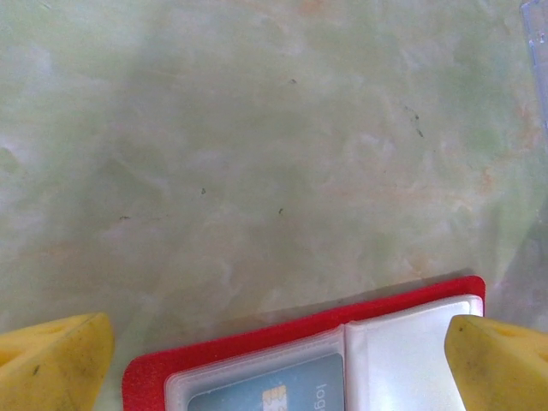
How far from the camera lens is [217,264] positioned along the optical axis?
0.360ft

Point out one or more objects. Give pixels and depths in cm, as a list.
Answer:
- card (265, 390): 10.4 cm

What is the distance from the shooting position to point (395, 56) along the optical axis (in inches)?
5.72

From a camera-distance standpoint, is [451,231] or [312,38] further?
[451,231]

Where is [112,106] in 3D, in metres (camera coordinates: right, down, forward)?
(-0.047, -0.029, 0.097)

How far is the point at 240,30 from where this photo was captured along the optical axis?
0.11 m

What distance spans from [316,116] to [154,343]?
0.10 meters

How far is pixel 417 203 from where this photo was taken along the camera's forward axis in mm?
150

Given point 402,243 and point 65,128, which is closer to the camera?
point 65,128

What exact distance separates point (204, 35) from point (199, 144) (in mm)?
36

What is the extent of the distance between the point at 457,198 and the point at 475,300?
4.8 centimetres

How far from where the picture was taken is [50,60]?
0.297ft

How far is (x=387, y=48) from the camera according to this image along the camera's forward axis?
0.470ft

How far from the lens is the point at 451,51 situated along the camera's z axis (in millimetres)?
161

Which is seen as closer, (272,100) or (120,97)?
(120,97)

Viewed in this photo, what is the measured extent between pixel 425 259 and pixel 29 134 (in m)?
0.15

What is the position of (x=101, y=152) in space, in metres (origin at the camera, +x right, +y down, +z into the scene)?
(-0.049, -0.015, 0.096)

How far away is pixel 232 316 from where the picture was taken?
0.11m
